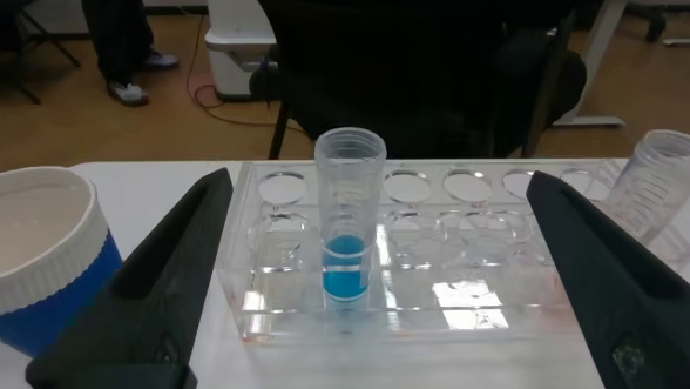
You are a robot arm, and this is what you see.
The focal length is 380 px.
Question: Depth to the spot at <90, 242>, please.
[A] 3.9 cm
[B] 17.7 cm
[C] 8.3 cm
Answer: B

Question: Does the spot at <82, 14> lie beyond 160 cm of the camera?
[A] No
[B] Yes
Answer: B

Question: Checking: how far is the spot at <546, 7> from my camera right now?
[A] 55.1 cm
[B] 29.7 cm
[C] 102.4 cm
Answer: A

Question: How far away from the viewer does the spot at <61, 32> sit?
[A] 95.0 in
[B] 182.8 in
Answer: A

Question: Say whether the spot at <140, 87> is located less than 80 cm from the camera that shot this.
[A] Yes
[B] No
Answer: B

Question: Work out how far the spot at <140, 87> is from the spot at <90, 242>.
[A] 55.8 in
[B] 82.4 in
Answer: B

